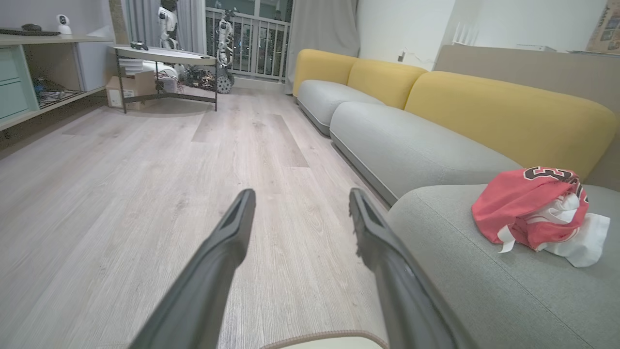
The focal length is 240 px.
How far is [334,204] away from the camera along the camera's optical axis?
3.646 ft

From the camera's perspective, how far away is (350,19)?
3203mm

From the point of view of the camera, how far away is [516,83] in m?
1.348

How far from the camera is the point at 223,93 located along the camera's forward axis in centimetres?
286.8

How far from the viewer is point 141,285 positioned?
622 millimetres

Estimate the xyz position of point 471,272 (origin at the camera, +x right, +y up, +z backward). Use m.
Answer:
(0.321, -0.208, -0.451)

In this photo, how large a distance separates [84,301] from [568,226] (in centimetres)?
106.6

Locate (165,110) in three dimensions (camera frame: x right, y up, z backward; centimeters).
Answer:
(-120.1, 47.8, -196.8)

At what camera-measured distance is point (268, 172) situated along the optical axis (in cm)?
128.9

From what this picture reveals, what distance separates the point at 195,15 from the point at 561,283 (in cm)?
375.3

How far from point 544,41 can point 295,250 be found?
2.052m

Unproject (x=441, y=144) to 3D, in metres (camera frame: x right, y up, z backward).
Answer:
(0.603, 0.100, -1.054)

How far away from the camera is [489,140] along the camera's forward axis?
1221mm

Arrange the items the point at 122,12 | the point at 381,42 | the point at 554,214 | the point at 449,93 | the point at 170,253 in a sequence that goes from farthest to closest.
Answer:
1. the point at 381,42
2. the point at 122,12
3. the point at 449,93
4. the point at 170,253
5. the point at 554,214

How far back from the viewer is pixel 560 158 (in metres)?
0.951

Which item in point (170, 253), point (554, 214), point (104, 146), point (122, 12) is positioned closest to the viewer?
point (554, 214)

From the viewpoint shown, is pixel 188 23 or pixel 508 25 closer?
pixel 508 25

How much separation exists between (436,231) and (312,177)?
2.710 feet

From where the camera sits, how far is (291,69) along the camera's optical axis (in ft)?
11.102

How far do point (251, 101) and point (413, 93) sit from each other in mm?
1732

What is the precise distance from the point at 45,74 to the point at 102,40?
0.421 m

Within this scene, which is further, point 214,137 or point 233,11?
point 233,11

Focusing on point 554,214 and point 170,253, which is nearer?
point 554,214
